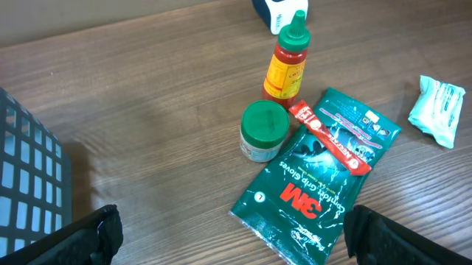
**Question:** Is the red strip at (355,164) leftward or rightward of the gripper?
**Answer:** Right, that's it.

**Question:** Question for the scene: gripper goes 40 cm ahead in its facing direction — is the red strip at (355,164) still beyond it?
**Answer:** No.

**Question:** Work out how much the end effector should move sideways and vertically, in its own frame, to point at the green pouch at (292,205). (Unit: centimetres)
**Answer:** In the gripper frame, pointing the fingers straight at the green pouch at (292,205) calls for a shift of 8.0 cm right and 17.2 cm down.

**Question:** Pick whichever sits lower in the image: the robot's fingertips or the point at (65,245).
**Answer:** The point at (65,245) is lower in the image.

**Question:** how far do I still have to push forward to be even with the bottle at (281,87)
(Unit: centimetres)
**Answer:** Around 28.9 cm to go.

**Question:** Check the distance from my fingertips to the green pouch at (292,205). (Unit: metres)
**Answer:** I estimate 0.269 m.

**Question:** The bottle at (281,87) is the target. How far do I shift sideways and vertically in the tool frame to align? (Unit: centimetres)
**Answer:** The in-plane displacement from the gripper axis to the bottle at (281,87) amounts to 6.8 cm right and 2.6 cm down.

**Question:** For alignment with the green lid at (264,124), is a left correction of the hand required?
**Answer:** No.

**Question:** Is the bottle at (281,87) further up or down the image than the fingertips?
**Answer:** In the image, the bottle at (281,87) appears further up.

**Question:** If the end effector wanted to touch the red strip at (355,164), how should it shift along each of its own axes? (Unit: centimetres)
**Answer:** The hand-frame displacement from the fingertips to the red strip at (355,164) is 18.5 cm right, 13.5 cm down and 24.2 cm forward.

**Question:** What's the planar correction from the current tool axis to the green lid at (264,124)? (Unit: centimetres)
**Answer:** In the gripper frame, pointing the fingers straight at the green lid at (264,124) calls for a shift of 3.8 cm right and 6.0 cm down.

